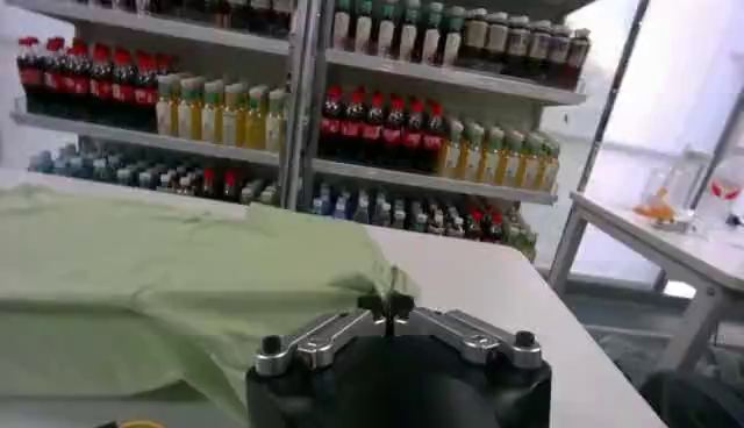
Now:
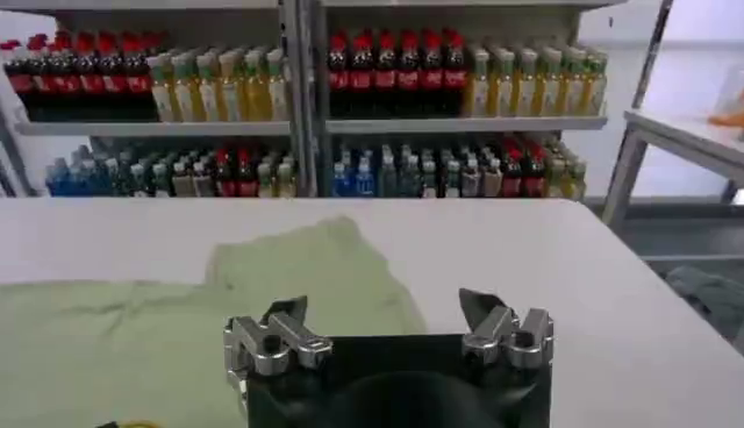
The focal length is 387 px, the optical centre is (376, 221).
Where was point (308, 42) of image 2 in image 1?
[308, 88]
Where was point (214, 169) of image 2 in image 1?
[199, 185]
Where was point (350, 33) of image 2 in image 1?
[346, 87]
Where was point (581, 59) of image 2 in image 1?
[540, 144]
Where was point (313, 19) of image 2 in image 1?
[315, 70]
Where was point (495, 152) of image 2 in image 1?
[460, 212]
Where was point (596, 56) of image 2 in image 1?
[552, 144]
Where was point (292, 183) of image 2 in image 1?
hidden
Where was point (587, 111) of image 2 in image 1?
[541, 188]
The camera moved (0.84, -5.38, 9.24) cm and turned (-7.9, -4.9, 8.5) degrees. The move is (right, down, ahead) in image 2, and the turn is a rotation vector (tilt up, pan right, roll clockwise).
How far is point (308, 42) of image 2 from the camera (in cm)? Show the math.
Same point in image 1: (308, 88)
Lens distortion: small
Corrected for the turn = (308, 88) rotated by (7.9, 4.9, -8.5) degrees = (315, 37)
Shift in x = 315 − 308 = 7 px, too small to triangulate
Depth by eye ≈ 105.8 cm
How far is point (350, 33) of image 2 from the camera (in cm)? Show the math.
Same point in image 1: (346, 87)
Lens distortion: small
Corrected for the turn = (346, 87) rotated by (7.9, 4.9, -8.5) degrees = (354, 29)
Shift in x = 354 − 350 = 4 px, too small to triangulate
Depth by eye ≈ 134.2 cm
